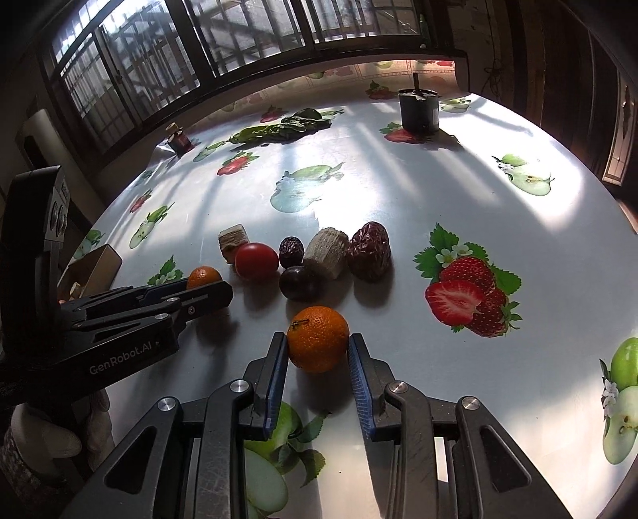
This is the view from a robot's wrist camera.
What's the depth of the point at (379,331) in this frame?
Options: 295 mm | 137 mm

137 mm

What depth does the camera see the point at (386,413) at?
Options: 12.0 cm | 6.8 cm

6.8 cm

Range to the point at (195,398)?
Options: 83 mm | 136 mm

136 mm

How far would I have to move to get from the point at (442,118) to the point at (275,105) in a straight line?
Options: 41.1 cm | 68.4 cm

41.1 cm

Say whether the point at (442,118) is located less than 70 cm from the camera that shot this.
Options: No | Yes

Yes

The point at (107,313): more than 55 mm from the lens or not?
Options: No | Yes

Yes

